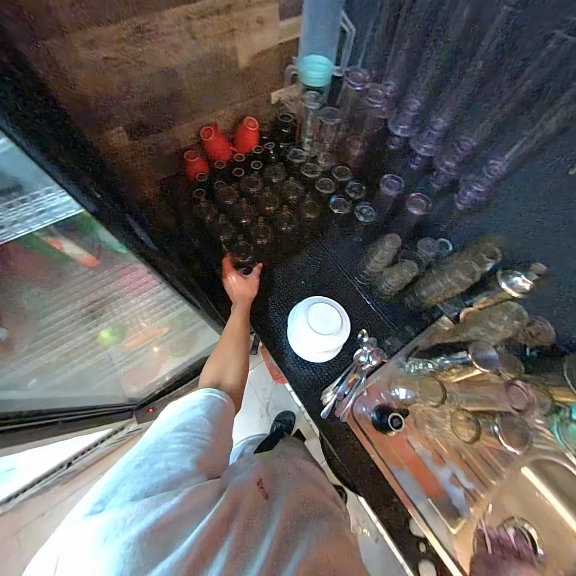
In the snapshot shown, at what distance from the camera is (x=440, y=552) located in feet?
1.590

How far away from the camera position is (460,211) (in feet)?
1.958

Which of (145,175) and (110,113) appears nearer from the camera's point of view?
(110,113)

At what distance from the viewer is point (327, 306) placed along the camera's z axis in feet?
2.048

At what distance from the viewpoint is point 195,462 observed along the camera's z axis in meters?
0.231

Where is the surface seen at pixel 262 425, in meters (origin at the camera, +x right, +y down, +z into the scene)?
(-0.139, 0.762, 1.349)

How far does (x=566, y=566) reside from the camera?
0.587m

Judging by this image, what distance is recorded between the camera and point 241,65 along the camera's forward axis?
72.2cm

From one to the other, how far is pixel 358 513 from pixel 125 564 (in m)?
0.561

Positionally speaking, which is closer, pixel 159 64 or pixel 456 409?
pixel 456 409

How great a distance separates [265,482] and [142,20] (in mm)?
945

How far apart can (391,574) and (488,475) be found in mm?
293

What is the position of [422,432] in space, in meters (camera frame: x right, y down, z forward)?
(0.316, 0.339, 0.571)

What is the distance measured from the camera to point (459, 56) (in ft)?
1.554

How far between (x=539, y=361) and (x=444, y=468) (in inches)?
14.60

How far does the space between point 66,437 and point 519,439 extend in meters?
1.202

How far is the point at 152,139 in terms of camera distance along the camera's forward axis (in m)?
0.708

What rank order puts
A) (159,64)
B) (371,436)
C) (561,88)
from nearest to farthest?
(561,88), (371,436), (159,64)

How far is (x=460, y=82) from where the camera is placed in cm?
49.2

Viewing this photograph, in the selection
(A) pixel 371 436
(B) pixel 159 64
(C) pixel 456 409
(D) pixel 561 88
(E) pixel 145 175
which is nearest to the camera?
(D) pixel 561 88

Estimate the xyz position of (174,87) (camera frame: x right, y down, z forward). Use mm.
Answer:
(-314, -554, 673)

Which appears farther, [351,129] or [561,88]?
[351,129]

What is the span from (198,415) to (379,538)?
516 millimetres
